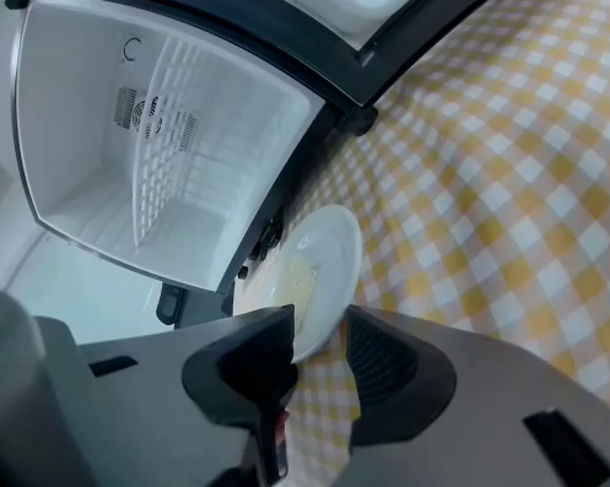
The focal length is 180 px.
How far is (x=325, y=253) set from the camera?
0.151 metres

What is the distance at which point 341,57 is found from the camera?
0.258 feet

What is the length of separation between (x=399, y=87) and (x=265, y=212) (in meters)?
0.199

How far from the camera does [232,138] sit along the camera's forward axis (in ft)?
1.089

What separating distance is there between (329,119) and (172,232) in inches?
15.11

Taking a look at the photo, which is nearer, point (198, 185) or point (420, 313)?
point (420, 313)

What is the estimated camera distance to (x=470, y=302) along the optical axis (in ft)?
0.197

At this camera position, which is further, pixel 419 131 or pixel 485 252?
pixel 419 131

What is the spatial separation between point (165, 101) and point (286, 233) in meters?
0.356

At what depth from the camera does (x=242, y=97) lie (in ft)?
0.908

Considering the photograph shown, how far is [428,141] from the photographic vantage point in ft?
0.294

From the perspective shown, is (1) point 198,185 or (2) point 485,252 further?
(1) point 198,185

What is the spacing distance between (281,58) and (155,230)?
0.391 meters

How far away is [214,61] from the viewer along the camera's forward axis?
21.9 centimetres

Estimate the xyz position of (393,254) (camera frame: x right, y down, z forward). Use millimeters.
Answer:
(52, 7, 102)

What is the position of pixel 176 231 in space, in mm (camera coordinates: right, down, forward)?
(-281, -20, 365)

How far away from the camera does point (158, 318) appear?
2.960ft

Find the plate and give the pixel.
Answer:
(322, 276)
